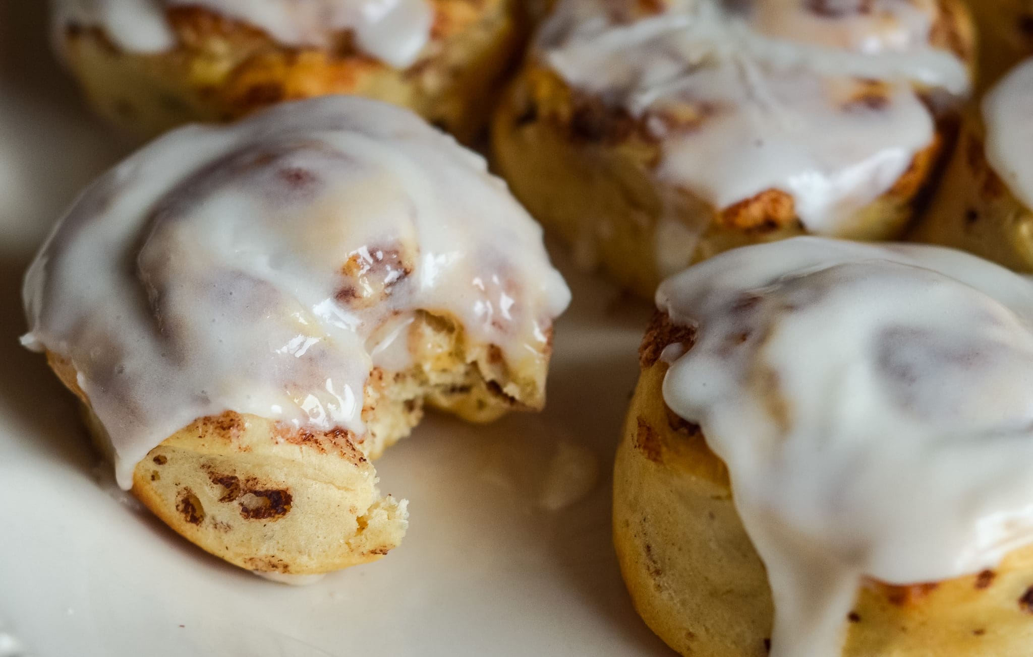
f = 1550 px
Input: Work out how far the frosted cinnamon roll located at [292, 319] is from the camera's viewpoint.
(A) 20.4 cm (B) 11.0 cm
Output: A
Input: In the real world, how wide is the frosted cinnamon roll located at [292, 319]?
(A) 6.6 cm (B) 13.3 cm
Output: A
